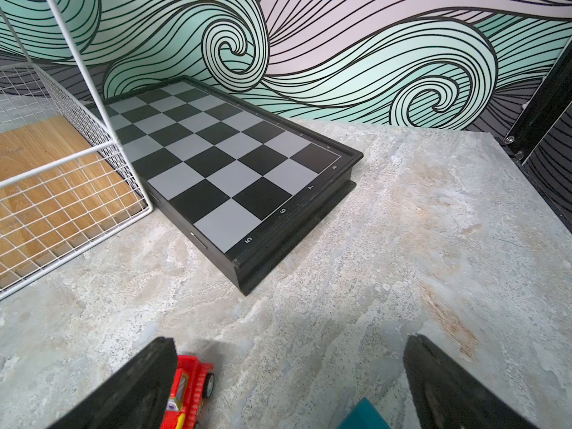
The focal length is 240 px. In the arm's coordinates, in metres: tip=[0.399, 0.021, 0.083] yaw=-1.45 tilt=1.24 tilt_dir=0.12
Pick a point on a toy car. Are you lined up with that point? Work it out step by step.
Toy car: pixel (194, 379)
Spot straight below the gripper: (283, 396)
Gap right in the picture ≈ -0.055 m
Gap up in the picture ≈ 0.005 m
Picture right, in the arm's axes = (cos(yaw), sin(yaw)) = (cos(-1.45), sin(-1.45)) = (0.121, -0.993)
Picture up, in the arm's axes = (-sin(yaw), cos(yaw)) = (0.993, 0.121)
Move = gap right × picture right + gap up × picture up = -0.055 × (0.121, -0.993) + 0.005 × (0.993, 0.121) = (-0.002, 0.055) m
Goal = tip + move = (0.399, 0.021) + (-0.002, 0.055) = (0.397, 0.076) m
Distance to move = √((-0.002)² + 0.055²) = 0.055 m
Lined up (within 0.02 m)? 0.055 ≥ 0.02, so no
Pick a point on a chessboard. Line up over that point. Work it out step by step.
Chessboard: pixel (244, 177)
Spot straight below the gripper: (283, 396)
Gap right in the picture ≈ -0.041 m
Gap up in the picture ≈ 0.168 m
Picture right, in the arm's axes = (cos(yaw), sin(yaw)) = (cos(-1.45), sin(-1.45)) = (0.121, -0.993)
Picture up, in the arm's axes = (-sin(yaw), cos(yaw)) = (0.993, 0.121)
Move = gap right × picture right + gap up × picture up = -0.041 × (0.121, -0.993) + 0.168 × (0.993, 0.121) = (0.162, 0.061) m
Goal = tip + move = (0.399, 0.021) + (0.162, 0.061) = (0.561, 0.082) m
Distance to move = √(0.162² + 0.061²) = 0.173 m
Lined up already (within 0.02 m)? 0.173 ≥ 0.02, so no
